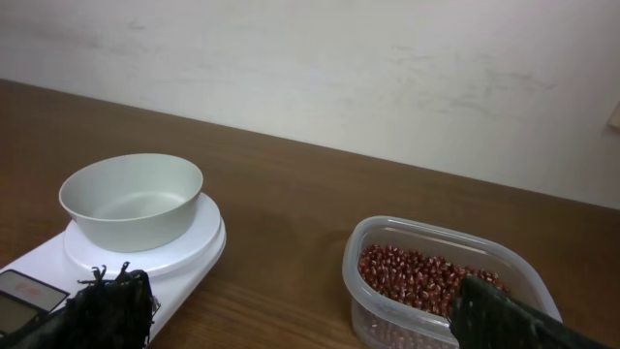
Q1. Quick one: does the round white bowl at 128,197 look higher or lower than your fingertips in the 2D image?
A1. The round white bowl at 128,197 is higher in the 2D image.

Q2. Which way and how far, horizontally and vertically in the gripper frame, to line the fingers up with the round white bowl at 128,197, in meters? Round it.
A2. The alignment correction needed for the round white bowl at 128,197 in the gripper frame is 0.20 meters to the left and 0.09 meters down.

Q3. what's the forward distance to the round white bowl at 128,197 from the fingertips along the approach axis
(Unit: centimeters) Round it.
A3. It's 23 centimeters.

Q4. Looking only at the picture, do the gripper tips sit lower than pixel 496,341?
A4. No.

